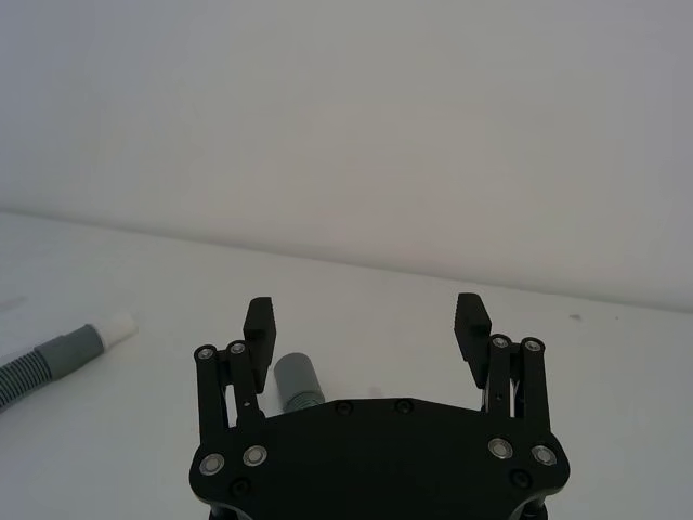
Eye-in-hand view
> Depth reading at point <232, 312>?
16.1 in
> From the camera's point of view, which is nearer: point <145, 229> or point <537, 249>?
point <537, 249>
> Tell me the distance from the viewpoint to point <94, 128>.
18.6 in
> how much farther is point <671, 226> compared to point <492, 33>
2.2 in
